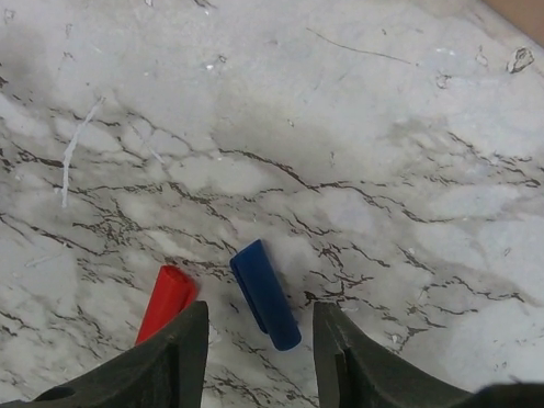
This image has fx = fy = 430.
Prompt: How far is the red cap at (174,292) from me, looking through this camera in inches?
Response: Approx. 6.2 inches

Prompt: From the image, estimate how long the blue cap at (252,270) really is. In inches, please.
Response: Approx. 1.6 inches

